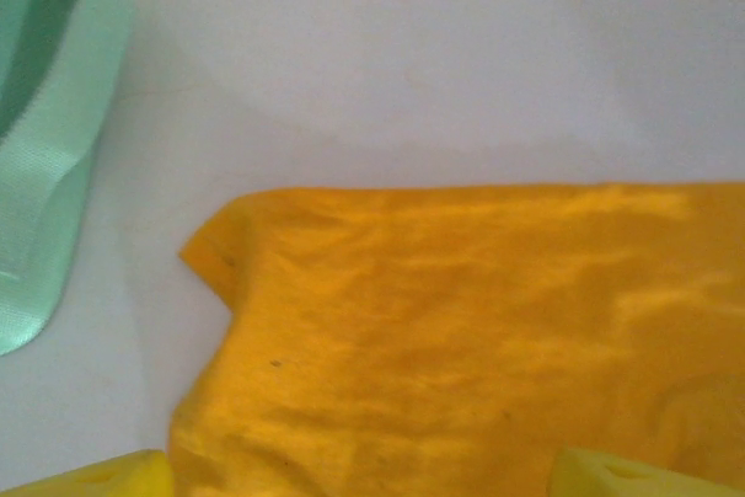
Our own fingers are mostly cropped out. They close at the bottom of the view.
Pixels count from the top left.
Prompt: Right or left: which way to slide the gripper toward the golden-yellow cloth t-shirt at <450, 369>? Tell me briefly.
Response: Right for the golden-yellow cloth t-shirt at <450, 369>.

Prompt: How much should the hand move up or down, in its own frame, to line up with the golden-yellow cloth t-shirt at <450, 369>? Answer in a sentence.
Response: It's 0.041 m down in the gripper's frame.

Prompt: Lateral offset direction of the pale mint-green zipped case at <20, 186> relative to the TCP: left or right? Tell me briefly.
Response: Left for the pale mint-green zipped case at <20, 186>.

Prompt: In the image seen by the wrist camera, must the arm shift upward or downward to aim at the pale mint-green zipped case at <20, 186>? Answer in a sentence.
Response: It's up.

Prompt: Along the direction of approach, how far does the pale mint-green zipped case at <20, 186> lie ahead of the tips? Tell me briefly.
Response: Roughly 0.112 m ahead of the tips.

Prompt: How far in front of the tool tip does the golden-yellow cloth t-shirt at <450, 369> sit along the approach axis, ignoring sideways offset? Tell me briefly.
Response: Approx. 0.096 m.

